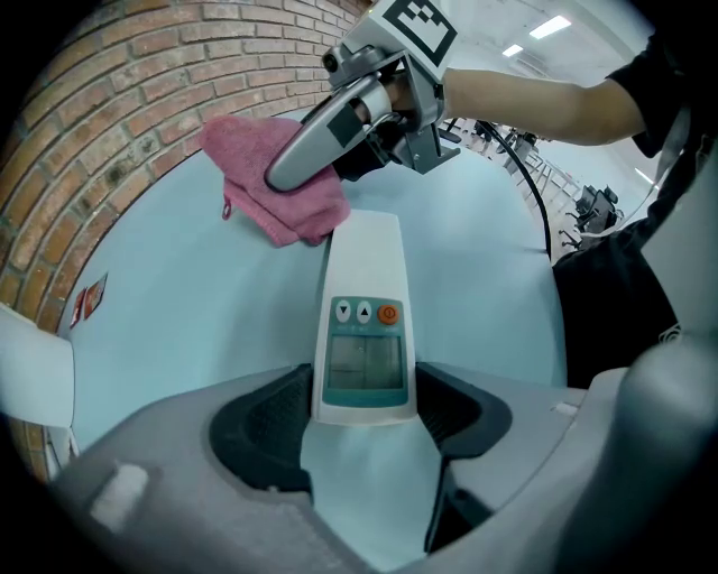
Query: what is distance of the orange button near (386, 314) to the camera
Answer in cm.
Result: 9.8 cm
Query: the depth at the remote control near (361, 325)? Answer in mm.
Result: 96 mm
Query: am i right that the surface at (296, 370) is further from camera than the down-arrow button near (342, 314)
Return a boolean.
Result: False
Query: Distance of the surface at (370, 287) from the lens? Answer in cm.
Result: 10.7 cm
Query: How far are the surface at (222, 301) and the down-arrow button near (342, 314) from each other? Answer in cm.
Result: 10.3 cm
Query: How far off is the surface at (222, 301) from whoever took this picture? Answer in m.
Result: 0.113 m
